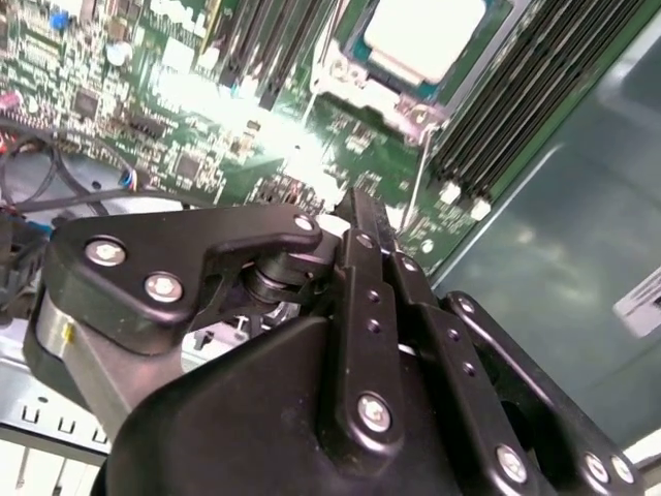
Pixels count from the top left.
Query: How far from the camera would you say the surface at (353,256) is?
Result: I'd say 11.1 centimeters.
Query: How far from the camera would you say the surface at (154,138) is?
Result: I'd say 22.0 centimeters.
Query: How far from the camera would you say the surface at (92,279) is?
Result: I'd say 6.4 centimeters.
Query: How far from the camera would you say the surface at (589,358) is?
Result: I'd say 14.6 centimeters.
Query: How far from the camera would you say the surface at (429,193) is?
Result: I'd say 23.4 centimeters.
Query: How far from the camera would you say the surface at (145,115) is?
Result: I'd say 21.3 centimeters.
